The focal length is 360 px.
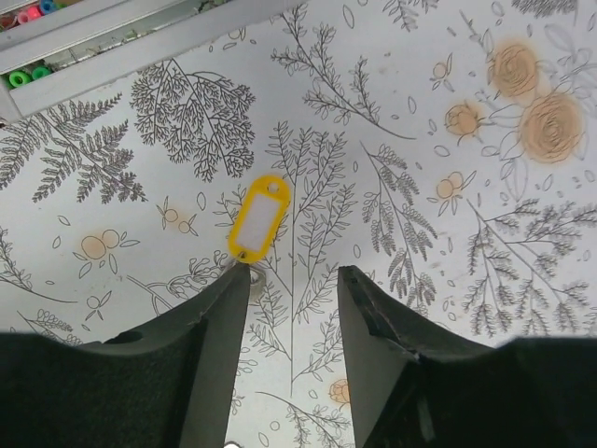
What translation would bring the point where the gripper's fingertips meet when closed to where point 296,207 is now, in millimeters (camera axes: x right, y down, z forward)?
(1, -30, 47)

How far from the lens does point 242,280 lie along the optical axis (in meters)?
0.14

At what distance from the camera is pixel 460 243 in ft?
0.70

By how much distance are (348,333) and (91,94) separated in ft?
0.53

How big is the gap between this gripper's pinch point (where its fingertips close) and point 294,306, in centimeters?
6.3

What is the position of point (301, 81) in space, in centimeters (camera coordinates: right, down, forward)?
(0.1, -7.5, 18.5)

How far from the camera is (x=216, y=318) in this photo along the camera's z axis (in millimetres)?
96

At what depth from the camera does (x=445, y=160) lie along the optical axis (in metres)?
0.20

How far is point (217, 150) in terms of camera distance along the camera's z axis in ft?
0.61

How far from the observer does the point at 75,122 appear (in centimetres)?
17.5

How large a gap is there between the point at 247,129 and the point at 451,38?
0.12 metres

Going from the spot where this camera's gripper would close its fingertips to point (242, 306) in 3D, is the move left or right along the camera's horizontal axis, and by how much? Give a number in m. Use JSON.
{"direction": "left", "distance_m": 0.019}

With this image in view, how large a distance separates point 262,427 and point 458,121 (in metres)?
0.21

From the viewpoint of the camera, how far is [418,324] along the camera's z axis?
87mm

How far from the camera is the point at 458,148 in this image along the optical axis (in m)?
0.20

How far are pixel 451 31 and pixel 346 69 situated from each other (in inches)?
2.40

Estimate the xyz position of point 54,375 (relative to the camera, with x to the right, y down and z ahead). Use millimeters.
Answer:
(-26, 16, 38)

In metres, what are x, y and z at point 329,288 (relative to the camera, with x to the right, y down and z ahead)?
(0.017, 0.034, 0.207)

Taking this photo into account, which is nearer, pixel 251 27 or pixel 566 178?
pixel 251 27

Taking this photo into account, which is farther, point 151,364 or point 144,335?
point 144,335

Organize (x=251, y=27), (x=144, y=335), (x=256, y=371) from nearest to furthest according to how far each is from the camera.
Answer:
(x=144, y=335) < (x=251, y=27) < (x=256, y=371)

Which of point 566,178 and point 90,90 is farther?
point 566,178

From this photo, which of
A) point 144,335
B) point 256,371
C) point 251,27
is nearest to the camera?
point 144,335

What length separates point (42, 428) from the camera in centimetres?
3.7

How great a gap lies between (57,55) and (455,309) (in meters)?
0.26

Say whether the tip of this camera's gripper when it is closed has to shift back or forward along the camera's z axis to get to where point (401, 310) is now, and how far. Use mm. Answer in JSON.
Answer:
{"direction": "back", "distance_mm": 53}

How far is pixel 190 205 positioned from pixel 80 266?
66mm
